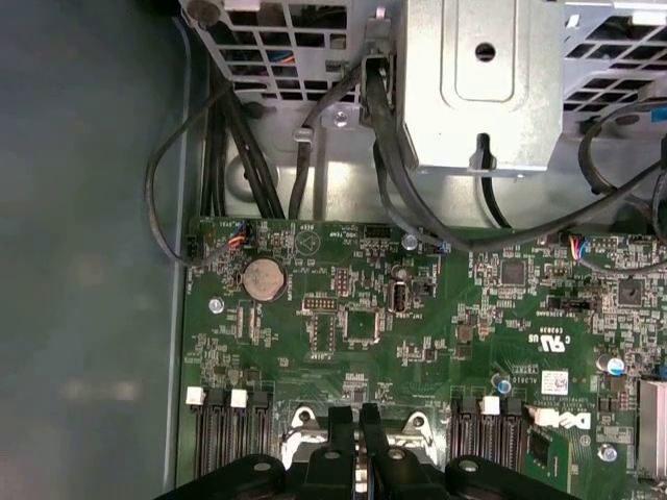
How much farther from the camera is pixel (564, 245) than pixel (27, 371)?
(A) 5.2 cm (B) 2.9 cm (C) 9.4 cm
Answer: (C)
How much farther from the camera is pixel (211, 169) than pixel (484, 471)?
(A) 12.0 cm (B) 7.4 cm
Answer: (A)
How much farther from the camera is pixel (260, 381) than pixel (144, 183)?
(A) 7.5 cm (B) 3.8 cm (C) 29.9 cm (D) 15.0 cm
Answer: (B)
